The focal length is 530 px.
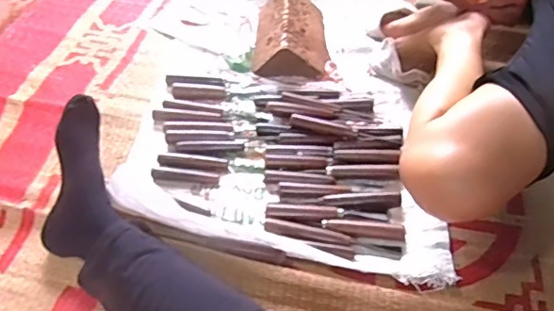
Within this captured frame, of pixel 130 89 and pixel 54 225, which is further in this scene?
pixel 130 89

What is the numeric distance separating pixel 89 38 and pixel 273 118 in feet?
1.419

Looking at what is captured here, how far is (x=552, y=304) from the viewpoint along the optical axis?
25.65 inches

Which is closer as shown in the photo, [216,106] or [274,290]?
[274,290]

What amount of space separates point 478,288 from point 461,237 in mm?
78

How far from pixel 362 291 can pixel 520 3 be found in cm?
53.9

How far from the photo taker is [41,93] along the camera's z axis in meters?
0.938

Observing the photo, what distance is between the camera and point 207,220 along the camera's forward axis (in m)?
0.714

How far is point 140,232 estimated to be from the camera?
2.257ft

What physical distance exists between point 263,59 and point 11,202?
0.453 meters

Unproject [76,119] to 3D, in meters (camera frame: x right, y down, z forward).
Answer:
(-0.261, -0.049, 0.709)

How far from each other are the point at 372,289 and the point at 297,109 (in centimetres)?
32.0

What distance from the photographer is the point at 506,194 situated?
1.847ft

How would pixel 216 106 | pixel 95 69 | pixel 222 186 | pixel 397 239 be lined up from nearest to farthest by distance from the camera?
1. pixel 397 239
2. pixel 222 186
3. pixel 216 106
4. pixel 95 69

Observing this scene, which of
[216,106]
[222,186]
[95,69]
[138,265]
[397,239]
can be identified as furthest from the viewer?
[95,69]

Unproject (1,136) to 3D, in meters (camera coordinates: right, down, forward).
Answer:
(-0.440, -0.033, 0.876)

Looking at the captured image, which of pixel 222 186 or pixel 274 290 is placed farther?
pixel 222 186

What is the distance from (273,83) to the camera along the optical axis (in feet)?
3.042

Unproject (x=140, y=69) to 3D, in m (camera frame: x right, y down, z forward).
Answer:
(-0.248, -0.160, 0.977)

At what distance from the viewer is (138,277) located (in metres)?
0.632

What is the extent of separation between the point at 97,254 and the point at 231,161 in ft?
0.776

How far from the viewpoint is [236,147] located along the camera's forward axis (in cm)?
83.7

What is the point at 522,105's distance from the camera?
0.589 m
